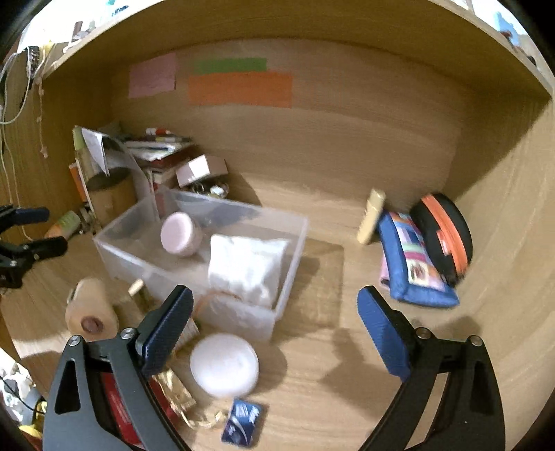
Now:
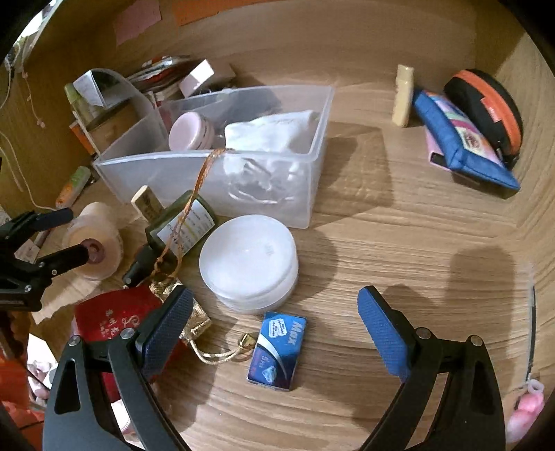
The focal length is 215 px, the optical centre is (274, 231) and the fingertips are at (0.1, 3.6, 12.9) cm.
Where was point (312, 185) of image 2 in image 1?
[276, 317]
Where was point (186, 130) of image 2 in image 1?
[178, 231]
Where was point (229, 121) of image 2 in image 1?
[215, 225]
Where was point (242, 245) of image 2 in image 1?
[222, 357]
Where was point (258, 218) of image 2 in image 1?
[234, 339]
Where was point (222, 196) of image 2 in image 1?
[205, 308]
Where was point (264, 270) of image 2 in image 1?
[236, 375]
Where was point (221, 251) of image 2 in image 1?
[206, 358]
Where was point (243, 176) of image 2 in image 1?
[223, 298]
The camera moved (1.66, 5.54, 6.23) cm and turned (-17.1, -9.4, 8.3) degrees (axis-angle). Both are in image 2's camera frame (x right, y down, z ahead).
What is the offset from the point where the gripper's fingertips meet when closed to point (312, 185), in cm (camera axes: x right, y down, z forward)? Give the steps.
Same point in image 1: (276, 317)
Lens distortion: too large to triangulate
Depth by eye ~ 14.0 cm
Right of the camera ~ 2.6 cm
Down from the camera ~ -3.1 cm
From the fingertips = (right, down, depth) - fingertips = (2.6, -3.1, 14.0) - (0.1, 3.6, 12.9) = (2.5, -6.7, 1.1) cm
Between the fingers? no
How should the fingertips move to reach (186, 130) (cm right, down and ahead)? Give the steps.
Same point in image 1: (178, 231)
Lens distortion: too large to triangulate
Depth by eye ~ 23.3 cm
Right of the camera ~ -11.1 cm
Down from the camera ~ -12.7 cm
From the fingertips = (right, down, depth) - fingertips = (-11.1, -12.7, 23.3) - (0.1, 3.6, 12.9) = (-11.2, -16.3, 10.4) cm
Between the fingers? no
